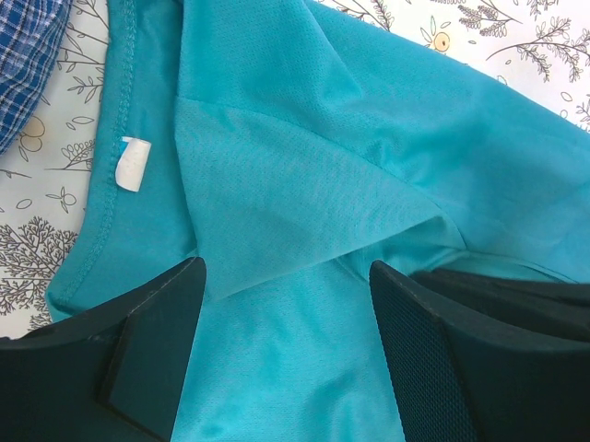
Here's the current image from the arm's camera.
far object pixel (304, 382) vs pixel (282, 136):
pixel (304, 382)
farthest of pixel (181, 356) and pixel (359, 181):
pixel (359, 181)
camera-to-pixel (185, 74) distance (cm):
17
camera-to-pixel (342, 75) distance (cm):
18
